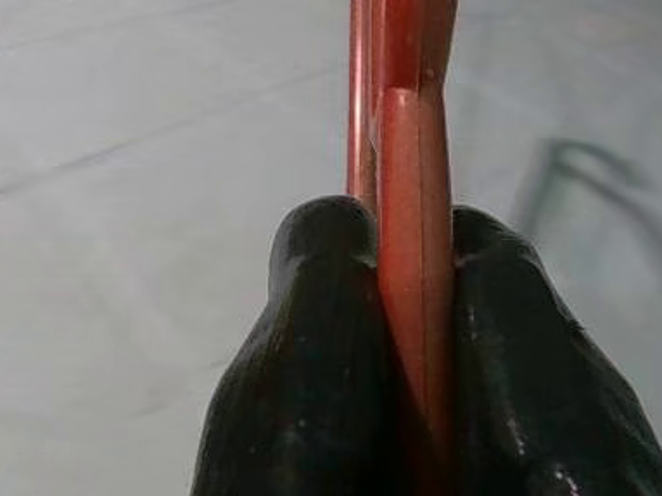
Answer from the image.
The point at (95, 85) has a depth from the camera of 30.3 centimeters.
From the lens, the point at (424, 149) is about 7.4 centimeters away.
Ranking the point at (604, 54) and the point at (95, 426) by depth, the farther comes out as the point at (604, 54).
